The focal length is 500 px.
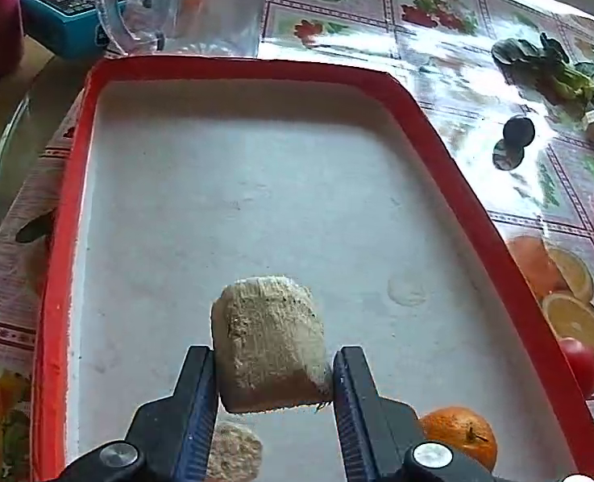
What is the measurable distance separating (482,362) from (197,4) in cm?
26.7

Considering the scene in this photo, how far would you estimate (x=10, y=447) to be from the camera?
0.154 m

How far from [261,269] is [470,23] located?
1.353 feet

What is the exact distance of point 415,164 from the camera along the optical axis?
30.6 centimetres

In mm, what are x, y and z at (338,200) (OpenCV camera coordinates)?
(23, -23, 276)

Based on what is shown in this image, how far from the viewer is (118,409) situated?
172 mm

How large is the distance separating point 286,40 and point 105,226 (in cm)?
25.8

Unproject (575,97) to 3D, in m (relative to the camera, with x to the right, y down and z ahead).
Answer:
(0.289, -0.146, 0.441)

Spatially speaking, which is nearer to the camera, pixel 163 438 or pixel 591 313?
pixel 163 438

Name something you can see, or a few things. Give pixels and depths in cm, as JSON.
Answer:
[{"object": "red-rimmed tray", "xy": [467, 219], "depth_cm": 26.2}, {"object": "small pale chunk", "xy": [233, 453], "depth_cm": 15.3}, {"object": "red tomato", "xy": [580, 364], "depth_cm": 19.6}]

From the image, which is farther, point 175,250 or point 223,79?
point 223,79

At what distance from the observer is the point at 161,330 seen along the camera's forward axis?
20.0 centimetres

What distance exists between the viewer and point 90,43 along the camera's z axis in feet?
1.113

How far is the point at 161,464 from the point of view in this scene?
0.076 meters

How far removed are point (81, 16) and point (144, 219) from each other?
7.91 inches

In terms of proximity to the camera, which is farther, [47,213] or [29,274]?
[47,213]

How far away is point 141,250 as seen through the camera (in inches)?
8.91

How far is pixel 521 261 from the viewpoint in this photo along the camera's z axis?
275 mm
